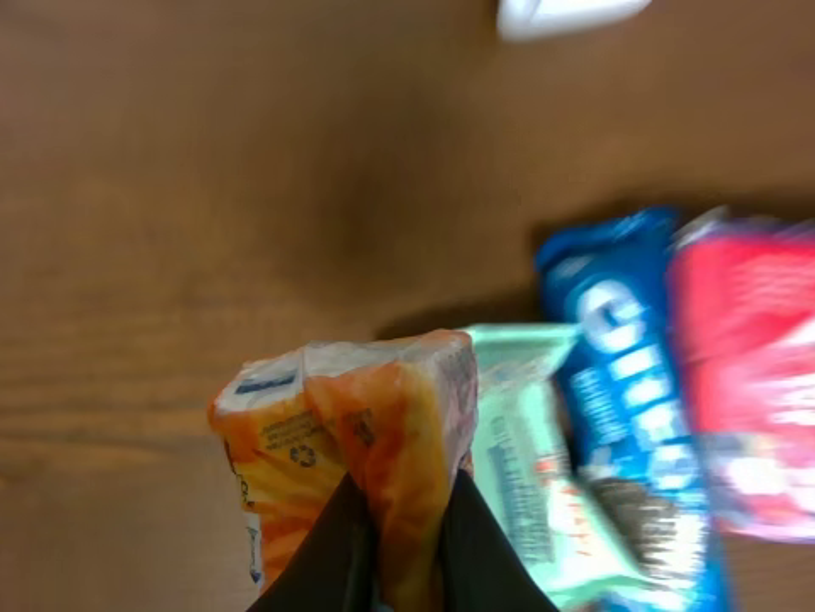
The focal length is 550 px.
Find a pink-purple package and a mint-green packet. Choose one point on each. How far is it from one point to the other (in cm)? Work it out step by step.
Pink-purple package: at (807, 311), depth ≈ 20.8 cm
Mint-green packet: at (561, 536), depth ≈ 20.9 cm
Offset across the image ≈ 12.7 cm
Depth offset = 20.9 - 20.8 = 0.1 cm
Total distance = sqrt(offset across the image^2 + depth offset^2) = sqrt(12.7^2 + 0.1^2) = 12.7 cm
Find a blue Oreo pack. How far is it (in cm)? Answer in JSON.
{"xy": [603, 262], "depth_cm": 23.8}
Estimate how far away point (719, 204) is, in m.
0.279
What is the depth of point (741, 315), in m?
0.210
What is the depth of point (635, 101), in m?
0.288
